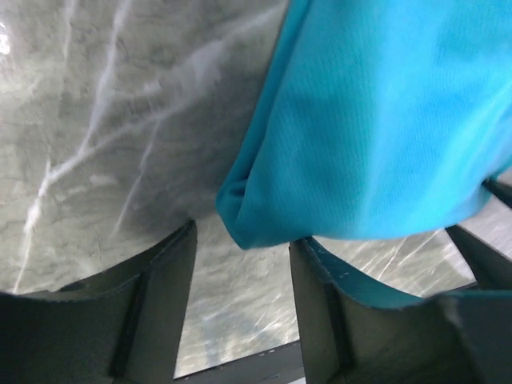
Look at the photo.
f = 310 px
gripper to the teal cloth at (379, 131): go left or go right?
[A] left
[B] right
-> [B]
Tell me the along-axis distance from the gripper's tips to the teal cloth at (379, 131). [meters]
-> 0.012m
